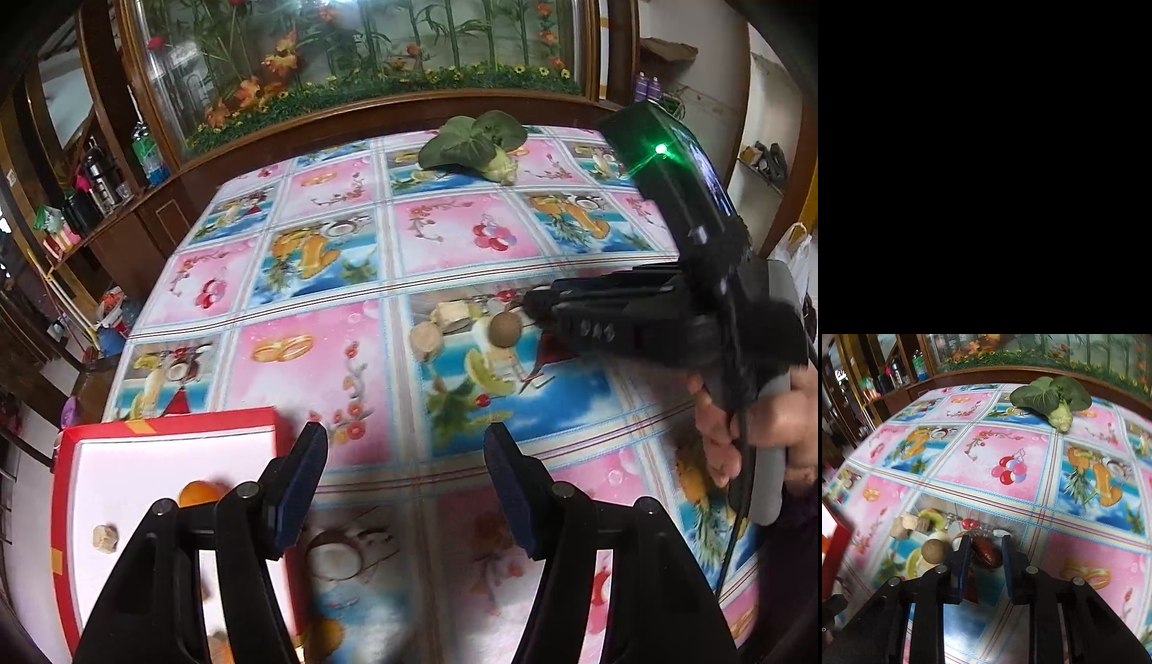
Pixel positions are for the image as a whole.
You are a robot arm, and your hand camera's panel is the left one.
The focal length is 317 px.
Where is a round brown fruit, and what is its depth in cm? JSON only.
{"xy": [506, 329], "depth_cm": 19.4}
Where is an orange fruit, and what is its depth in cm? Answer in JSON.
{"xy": [197, 493], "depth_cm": 13.5}
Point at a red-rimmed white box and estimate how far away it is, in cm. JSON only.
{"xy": [169, 450], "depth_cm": 17.4}
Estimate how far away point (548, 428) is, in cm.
16.8
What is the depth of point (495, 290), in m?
0.23
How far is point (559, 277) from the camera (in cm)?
23.4
